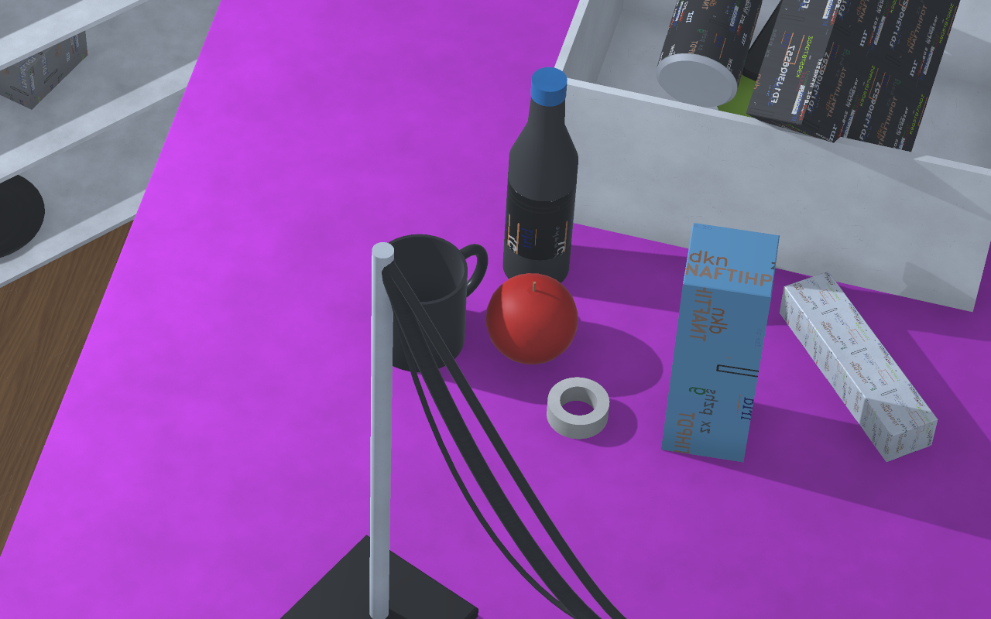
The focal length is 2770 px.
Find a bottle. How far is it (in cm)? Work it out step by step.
Position in the image: (541, 185)
Endpoints: (507, 171), (576, 176)
Size in pixels = sqrt((576 - 507)^2 + (176 - 171)^2) = 69 px
Actual size ≈ 5.9 cm
Distance = focal length * actual size / size in pixels = 2770 * 5.9 / 69 = 236.9 cm
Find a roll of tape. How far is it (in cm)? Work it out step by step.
Position in the image: (581, 394)
Endpoints: (547, 408), (608, 408)
Size in pixels = 608 - 547 = 61 px
Actual size ≈ 5.2 cm
Distance = focal length * actual size / size in pixels = 2770 * 5.2 / 61 = 236.1 cm
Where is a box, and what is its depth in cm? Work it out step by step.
Position in the image: (858, 367)
Endpoints: (831, 385), (884, 347)
Size in pixels = sqrt((884 - 831)^2 + (385 - 347)^2) = 65 px
Actual size ≈ 5.6 cm
Distance = focal length * actual size / size in pixels = 2770 * 5.6 / 65 = 238.6 cm
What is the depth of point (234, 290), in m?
2.45
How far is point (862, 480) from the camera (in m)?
2.34
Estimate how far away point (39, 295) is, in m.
3.54
